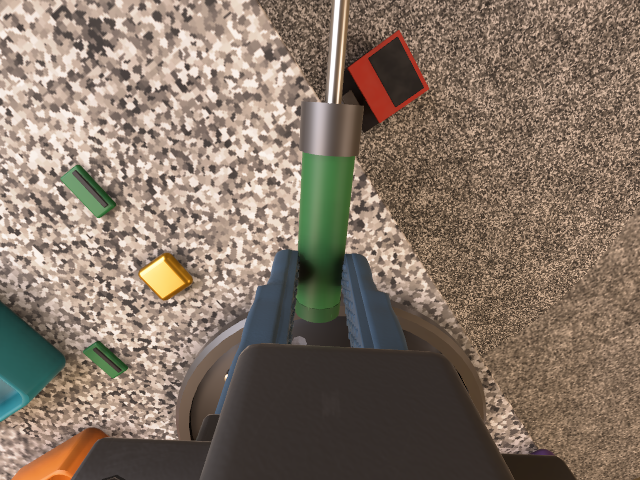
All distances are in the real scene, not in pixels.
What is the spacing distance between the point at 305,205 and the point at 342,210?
0.017 metres

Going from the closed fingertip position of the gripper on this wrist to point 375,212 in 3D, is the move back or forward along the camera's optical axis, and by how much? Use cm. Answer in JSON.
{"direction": "forward", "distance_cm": 8.0}

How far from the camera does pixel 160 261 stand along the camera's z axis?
0.820ft

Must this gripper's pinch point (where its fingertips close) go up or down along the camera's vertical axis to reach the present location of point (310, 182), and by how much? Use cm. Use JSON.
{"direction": "up", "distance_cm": 3.8}

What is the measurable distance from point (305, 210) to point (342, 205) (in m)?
0.017

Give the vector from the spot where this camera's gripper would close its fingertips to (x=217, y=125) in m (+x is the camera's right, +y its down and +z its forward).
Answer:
(-0.069, -0.090, 0.058)

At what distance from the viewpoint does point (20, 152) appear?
231mm

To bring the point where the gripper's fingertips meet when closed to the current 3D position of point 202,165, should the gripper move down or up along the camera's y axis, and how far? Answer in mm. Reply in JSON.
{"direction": "up", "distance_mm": 66}

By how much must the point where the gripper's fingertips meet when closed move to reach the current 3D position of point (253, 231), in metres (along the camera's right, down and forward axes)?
(-0.050, -0.020, 0.084)

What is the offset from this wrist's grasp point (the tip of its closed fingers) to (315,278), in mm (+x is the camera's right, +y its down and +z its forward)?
(-3, 5, -7)

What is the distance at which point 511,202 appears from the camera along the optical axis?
102.0cm

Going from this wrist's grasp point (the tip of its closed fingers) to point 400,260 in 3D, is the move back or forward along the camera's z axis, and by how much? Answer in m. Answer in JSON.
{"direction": "forward", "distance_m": 0.094}

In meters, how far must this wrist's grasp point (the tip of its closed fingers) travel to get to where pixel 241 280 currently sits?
0.119

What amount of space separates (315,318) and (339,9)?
13.4 cm

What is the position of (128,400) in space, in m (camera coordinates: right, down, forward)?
(-0.177, 0.148, 0.310)

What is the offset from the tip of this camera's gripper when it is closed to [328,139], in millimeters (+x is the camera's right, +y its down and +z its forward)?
(3, -54, -33)

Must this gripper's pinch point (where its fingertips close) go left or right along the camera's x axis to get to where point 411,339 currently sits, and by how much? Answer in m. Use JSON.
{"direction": "right", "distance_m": 0.071}

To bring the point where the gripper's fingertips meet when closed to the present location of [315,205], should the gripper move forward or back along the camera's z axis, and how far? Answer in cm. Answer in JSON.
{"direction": "back", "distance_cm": 2.0}

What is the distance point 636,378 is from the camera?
1.266m

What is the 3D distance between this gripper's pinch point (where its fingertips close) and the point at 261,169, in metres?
0.102
